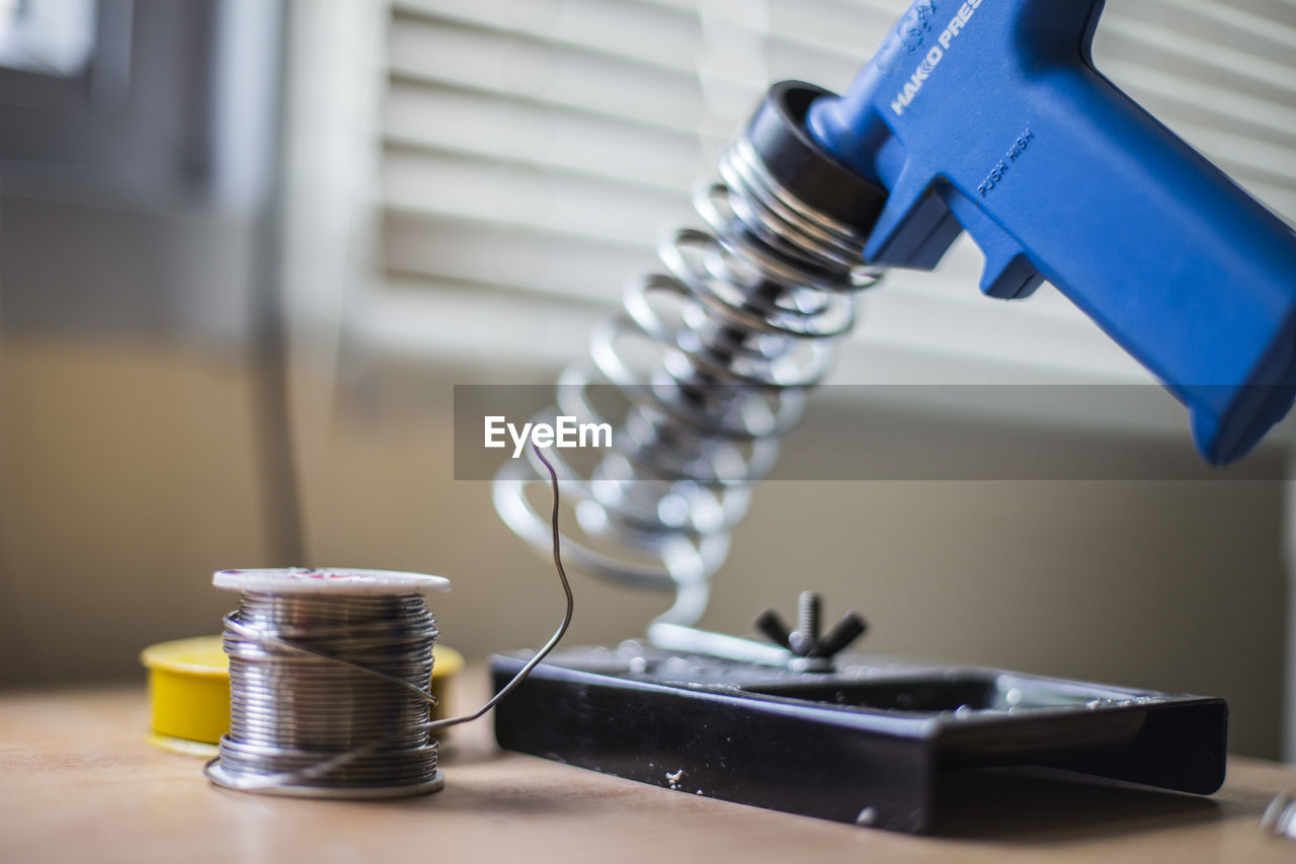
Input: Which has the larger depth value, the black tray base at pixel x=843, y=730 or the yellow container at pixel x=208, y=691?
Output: the yellow container
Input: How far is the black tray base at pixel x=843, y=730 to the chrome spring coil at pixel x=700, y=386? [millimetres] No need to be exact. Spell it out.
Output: one hundred forty-one millimetres
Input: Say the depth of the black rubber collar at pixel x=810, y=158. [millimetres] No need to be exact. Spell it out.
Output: three hundred ninety-four millimetres
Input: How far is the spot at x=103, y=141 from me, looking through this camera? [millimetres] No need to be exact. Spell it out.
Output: five hundred fifty-nine millimetres
